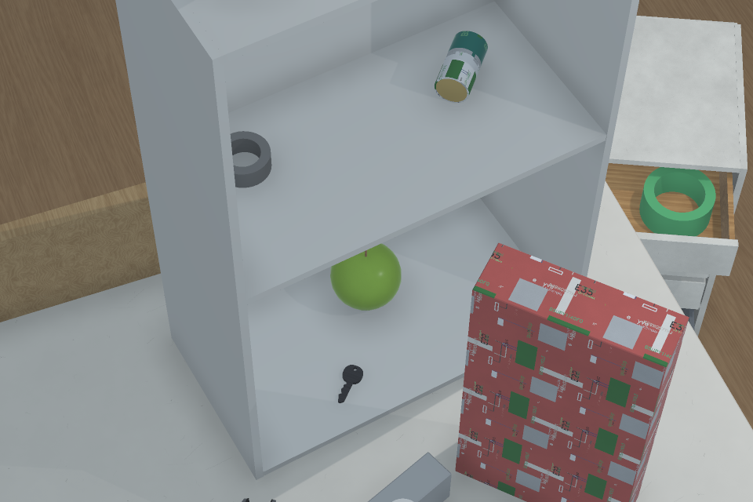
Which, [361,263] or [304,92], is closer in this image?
[304,92]

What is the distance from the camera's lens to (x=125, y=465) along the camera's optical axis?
1.68 metres

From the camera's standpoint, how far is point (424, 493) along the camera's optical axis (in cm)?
161.4

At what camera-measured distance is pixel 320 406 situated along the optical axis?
1.72 meters

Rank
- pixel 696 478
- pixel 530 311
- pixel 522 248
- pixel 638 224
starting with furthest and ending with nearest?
pixel 638 224 → pixel 522 248 → pixel 696 478 → pixel 530 311

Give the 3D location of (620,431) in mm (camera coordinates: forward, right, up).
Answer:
(1487, 214, -158)

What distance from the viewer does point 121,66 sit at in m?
3.22

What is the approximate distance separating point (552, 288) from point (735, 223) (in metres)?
1.66

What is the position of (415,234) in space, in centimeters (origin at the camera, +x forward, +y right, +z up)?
(184.4, 4.2, 1.8)

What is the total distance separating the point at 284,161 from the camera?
4.967 feet

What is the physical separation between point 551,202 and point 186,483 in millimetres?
458

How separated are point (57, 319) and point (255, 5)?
0.67 metres

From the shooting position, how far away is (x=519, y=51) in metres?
1.59

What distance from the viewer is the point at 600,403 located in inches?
57.80

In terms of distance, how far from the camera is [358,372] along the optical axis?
1.74 meters

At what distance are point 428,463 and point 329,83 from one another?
1.235 ft

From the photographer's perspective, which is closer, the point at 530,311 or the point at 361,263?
the point at 530,311
